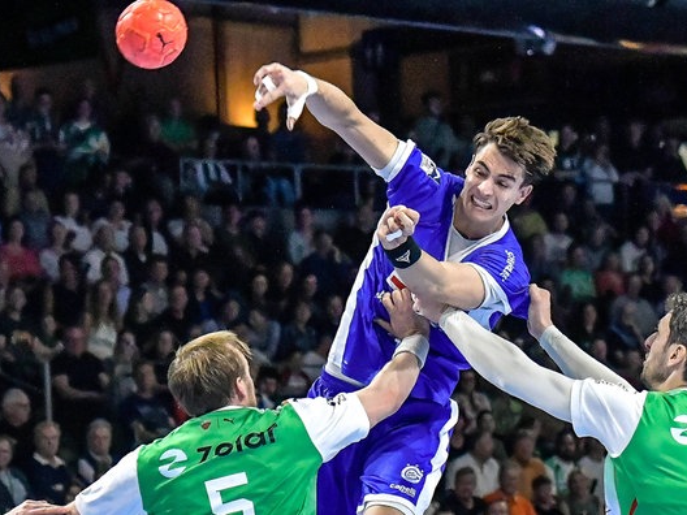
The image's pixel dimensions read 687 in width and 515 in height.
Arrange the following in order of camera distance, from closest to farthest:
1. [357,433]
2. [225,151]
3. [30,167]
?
[357,433], [30,167], [225,151]

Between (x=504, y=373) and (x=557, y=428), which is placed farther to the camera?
(x=557, y=428)

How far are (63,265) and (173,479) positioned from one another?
7.51 metres

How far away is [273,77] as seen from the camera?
18.0ft

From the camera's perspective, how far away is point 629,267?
53.4ft

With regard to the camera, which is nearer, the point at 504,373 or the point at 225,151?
the point at 504,373

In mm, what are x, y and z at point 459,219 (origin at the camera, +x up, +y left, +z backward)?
(156, -473, -6130)

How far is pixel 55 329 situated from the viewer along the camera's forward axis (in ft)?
39.3

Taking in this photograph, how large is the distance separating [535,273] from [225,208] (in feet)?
10.9

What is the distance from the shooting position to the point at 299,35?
18.7 metres

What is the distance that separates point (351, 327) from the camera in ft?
20.6

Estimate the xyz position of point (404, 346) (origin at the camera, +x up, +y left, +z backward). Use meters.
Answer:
(-0.35, -0.23, -5.86)

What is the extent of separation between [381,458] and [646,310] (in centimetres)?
998

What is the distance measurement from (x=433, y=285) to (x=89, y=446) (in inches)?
252

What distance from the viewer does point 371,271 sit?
20.5ft

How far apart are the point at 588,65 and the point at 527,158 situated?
13.8m

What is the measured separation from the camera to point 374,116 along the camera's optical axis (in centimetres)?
1673

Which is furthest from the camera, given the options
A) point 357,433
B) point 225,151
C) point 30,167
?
point 225,151

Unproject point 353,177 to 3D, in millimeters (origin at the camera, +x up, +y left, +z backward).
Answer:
(834, -102, -15750)

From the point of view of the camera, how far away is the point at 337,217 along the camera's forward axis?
50.3 feet

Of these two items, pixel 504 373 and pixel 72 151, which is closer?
pixel 504 373

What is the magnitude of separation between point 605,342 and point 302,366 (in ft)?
11.4

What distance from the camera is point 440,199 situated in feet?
20.1
